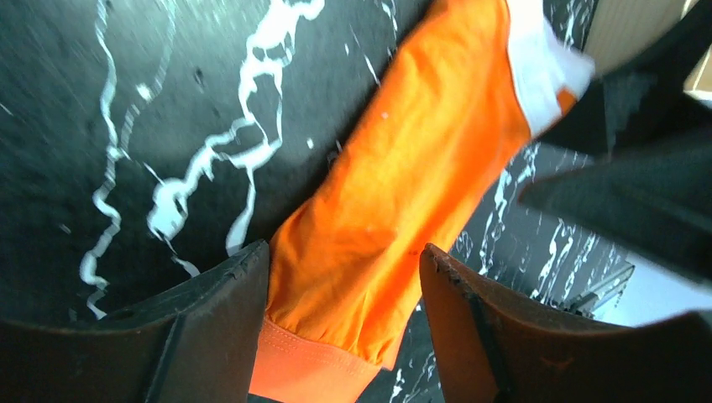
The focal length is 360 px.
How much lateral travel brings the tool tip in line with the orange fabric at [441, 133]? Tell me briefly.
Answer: Looks like 44mm right.
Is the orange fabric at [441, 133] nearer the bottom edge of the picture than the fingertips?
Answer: No.
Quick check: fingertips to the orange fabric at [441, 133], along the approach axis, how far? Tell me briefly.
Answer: Roughly 50mm.
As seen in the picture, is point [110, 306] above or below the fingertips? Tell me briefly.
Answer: In the picture, point [110, 306] is below the fingertips.
